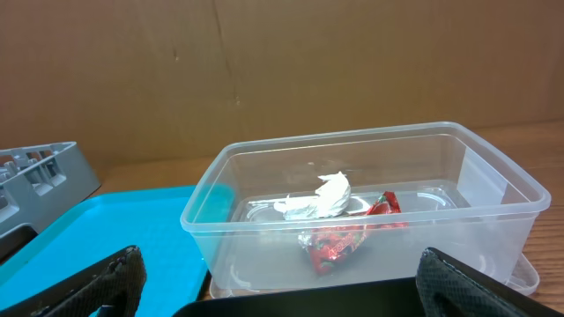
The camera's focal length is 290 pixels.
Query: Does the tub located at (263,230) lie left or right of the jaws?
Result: left
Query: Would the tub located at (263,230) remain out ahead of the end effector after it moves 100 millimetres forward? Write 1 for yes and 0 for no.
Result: 1
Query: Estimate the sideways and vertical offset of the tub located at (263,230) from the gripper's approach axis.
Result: 14 millimetres left / 88 millimetres down
